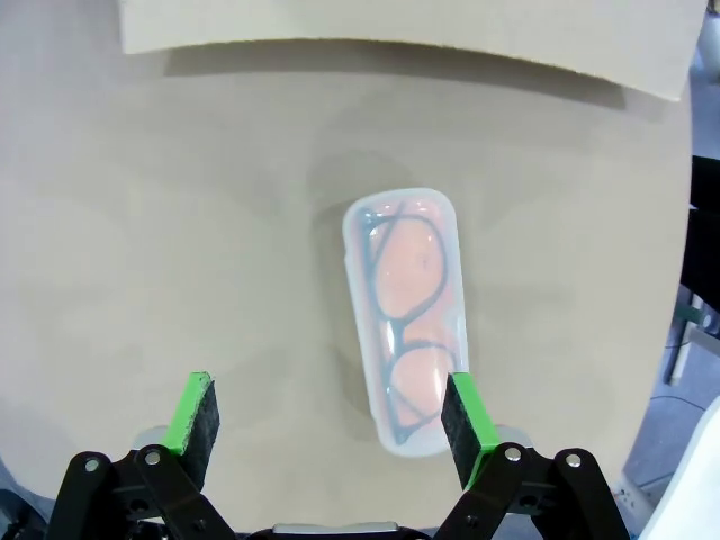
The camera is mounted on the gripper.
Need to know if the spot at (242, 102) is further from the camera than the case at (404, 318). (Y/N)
N
